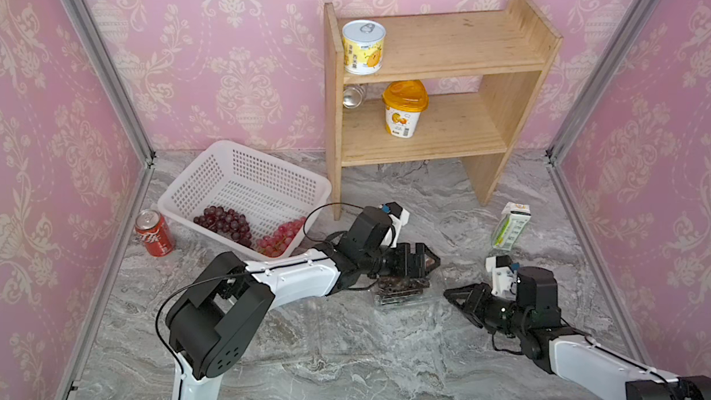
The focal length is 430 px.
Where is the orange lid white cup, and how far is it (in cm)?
(404, 101), 89.5 cm
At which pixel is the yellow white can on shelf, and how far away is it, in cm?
(363, 50), 72.2 cm
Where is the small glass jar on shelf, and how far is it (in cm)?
(354, 94), 96.4 cm
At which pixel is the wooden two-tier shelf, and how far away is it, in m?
(456, 88), 1.095 m
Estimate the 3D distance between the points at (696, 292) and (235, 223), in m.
0.943
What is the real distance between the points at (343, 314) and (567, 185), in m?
0.766
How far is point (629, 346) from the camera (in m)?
0.899
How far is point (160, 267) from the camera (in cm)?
99.9
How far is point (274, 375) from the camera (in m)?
0.849
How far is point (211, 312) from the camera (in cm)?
52.5
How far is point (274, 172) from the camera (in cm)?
108.6
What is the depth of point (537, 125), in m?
1.188
